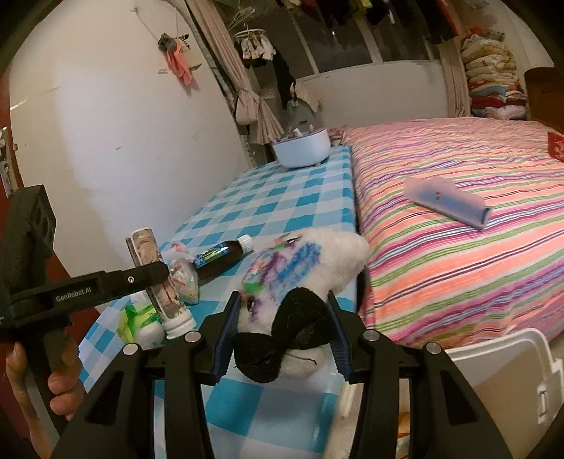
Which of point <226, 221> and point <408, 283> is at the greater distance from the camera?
Point <226, 221>.
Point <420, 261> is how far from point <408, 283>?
33 mm.
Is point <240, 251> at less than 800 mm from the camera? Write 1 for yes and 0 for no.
1
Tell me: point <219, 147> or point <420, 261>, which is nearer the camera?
Point <420, 261>.
